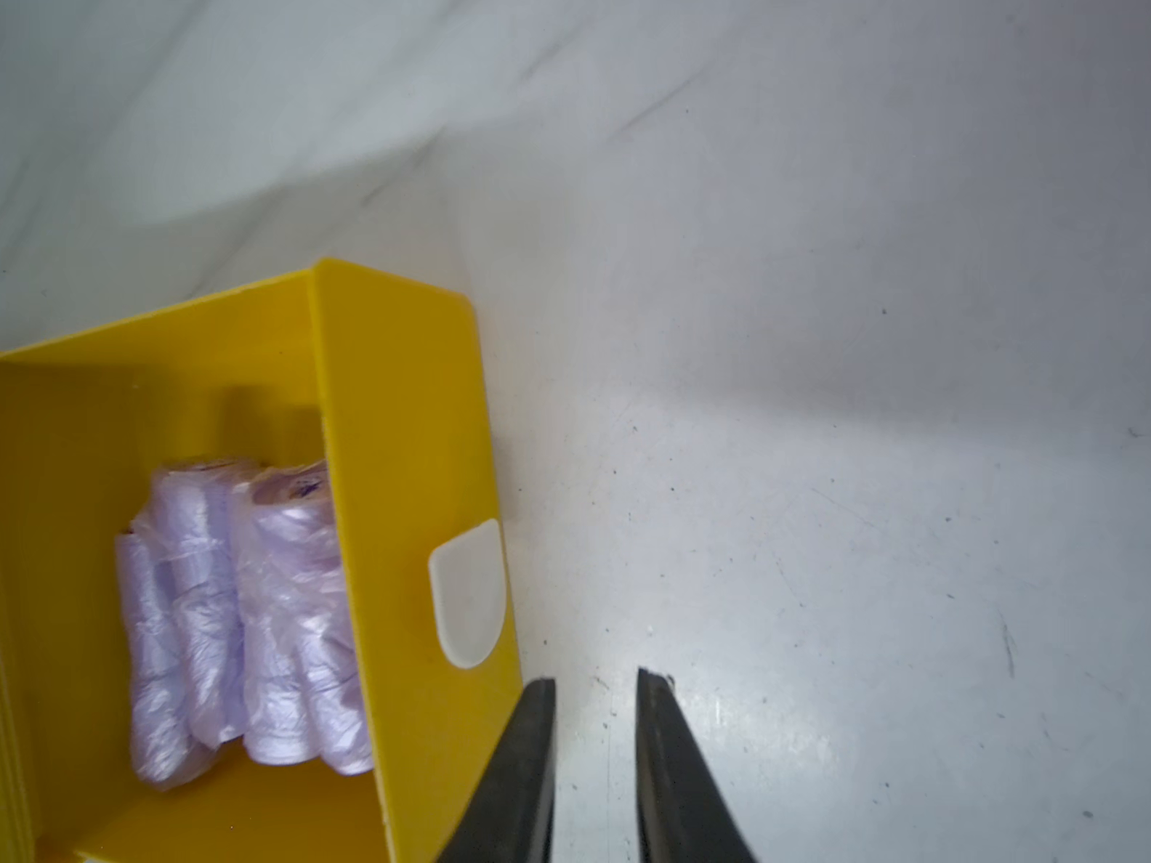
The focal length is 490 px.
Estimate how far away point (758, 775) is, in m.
0.159
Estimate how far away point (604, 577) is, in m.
0.172
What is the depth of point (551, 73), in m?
0.163
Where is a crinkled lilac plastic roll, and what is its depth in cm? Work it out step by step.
Pixel: (191, 497)
Opposite edges: (194, 735), (204, 463)
Size in pixels = sqrt((204 - 194)**2 + (735 - 463)**2) = 272 px
Actual size ~ 10.2 cm
Depth = focal length * actual size / size in pixels = 490 * 10.2 / 272 = 18.4 cm
